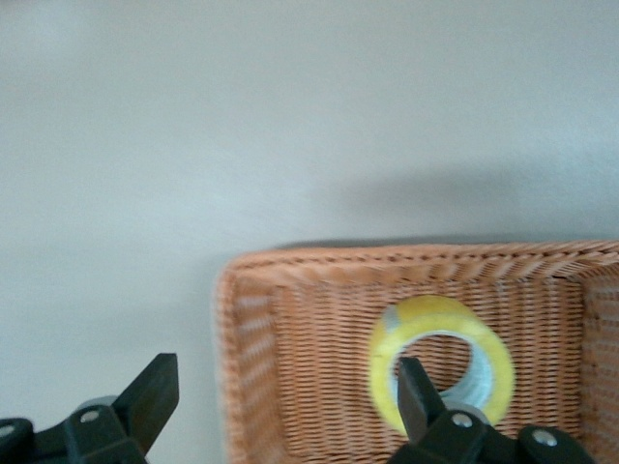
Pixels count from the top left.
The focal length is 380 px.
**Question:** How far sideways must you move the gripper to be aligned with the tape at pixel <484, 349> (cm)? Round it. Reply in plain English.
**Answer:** Probably 15 cm right.

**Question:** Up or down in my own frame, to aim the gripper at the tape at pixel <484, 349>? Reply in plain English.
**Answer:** Move the gripper down.

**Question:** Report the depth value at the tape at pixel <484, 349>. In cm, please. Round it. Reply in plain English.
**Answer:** Depth: 29 cm.

